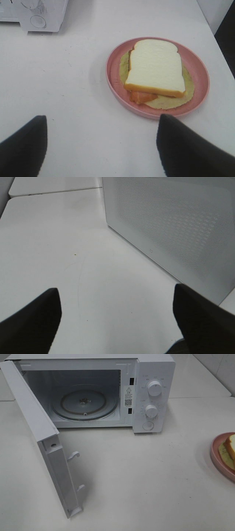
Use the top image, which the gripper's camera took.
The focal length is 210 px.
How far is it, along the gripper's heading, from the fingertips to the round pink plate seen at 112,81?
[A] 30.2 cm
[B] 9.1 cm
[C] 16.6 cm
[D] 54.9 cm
[A]
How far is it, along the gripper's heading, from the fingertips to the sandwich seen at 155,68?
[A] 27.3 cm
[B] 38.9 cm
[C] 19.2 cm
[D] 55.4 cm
[A]
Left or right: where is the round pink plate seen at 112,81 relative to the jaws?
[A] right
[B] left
[A]
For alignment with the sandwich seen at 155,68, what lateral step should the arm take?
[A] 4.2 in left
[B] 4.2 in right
[B]
